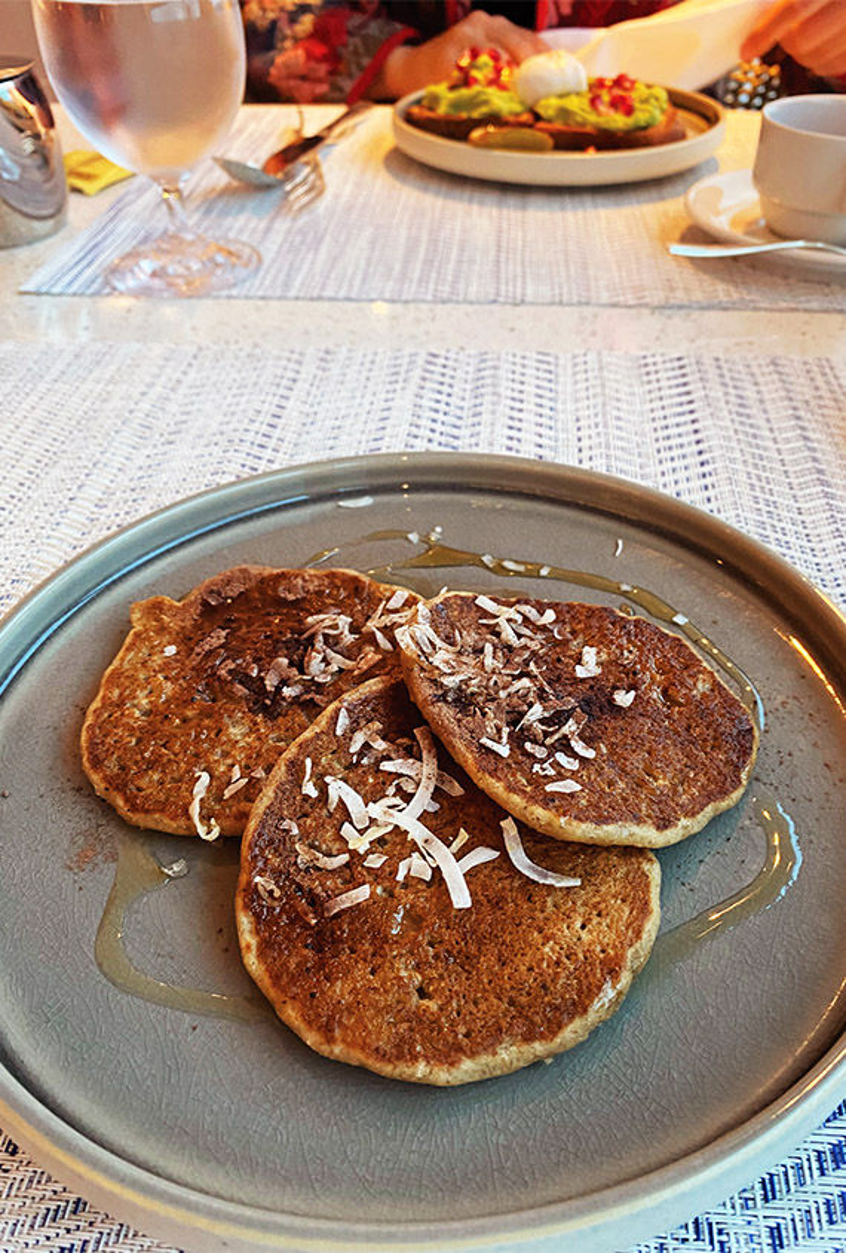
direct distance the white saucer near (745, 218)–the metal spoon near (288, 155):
32.2 cm
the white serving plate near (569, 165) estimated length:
20.6 cm
